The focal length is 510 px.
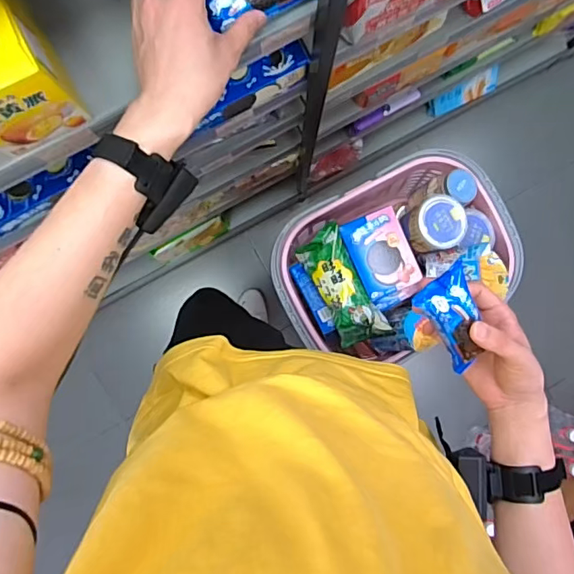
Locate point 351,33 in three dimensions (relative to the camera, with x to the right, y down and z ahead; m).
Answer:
(0.082, -0.310, 0.630)

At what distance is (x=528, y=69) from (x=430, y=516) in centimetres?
159.5

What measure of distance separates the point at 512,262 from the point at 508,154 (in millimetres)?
1009

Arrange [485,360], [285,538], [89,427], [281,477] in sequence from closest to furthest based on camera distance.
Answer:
[285,538] < [281,477] < [485,360] < [89,427]

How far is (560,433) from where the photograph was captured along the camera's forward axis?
1.375 meters

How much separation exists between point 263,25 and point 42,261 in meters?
0.297

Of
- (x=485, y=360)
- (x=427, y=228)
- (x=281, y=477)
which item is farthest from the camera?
(x=427, y=228)

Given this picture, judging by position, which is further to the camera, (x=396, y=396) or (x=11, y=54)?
(x=396, y=396)

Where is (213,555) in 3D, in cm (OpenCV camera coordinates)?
(-4.1, 15.4, 29.4)

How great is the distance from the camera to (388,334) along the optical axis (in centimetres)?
86.0

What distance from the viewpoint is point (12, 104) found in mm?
438

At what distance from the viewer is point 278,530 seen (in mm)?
308

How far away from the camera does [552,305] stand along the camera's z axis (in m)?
1.818

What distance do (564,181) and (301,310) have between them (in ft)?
4.440

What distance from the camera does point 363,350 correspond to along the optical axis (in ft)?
3.364

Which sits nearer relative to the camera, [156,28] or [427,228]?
[156,28]

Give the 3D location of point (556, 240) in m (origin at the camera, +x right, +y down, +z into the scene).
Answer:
(0.999, -0.169, 1.802)

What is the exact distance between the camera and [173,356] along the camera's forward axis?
22.11 inches

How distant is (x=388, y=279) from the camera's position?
839 mm

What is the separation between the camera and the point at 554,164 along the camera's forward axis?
1.730m

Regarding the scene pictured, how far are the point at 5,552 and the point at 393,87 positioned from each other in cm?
91.8

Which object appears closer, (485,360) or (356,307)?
(485,360)

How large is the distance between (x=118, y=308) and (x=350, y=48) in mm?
1205
